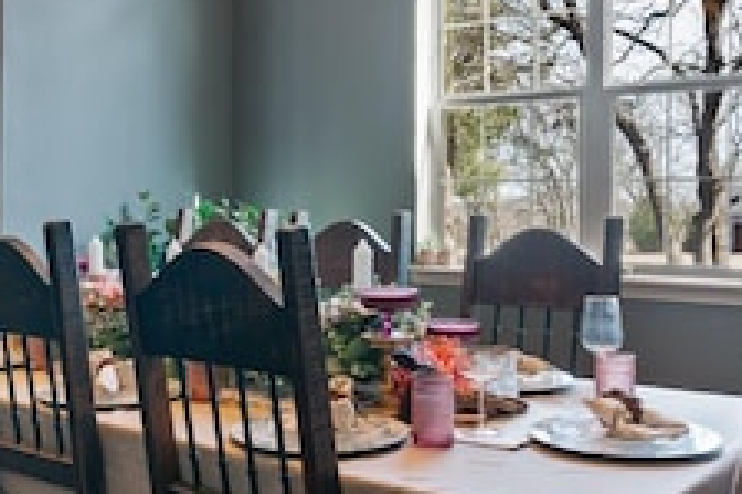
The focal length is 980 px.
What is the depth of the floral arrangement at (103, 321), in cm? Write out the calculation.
Endpoints: (102, 277), (111, 355)
Physical size ≈ 19.3 cm
Size in the image = √((111 − 102)² + (355 − 277)²) = 79 px
Depth = focal length × physical size ÷ size in the image = 980 × 19.3 ÷ 79 = 239.4 cm
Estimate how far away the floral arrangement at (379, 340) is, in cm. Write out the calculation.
Endpoints: (322, 314), (428, 314)
Physical size ≈ 22.7 cm
Size in the image = 428 − 322 = 106 px
Depth = focal length × physical size ÷ size in the image = 980 × 22.7 ÷ 106 = 209.9 cm
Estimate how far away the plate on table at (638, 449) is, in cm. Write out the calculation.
Endpoints: (530, 437), (723, 445)
Physical size ≈ 33.8 cm
Size in the image = √((723 − 530)² + (445 − 437)²) = 193 px
Depth = focal length × physical size ÷ size in the image = 980 × 33.8 ÷ 193 = 171.6 cm
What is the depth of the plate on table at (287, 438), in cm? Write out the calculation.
Endpoints: (228, 438), (409, 438)
Physical size ≈ 32.8 cm
Size in the image = 409 − 228 = 181 px
Depth = focal length × physical size ÷ size in the image = 980 × 32.8 ÷ 181 = 177.6 cm
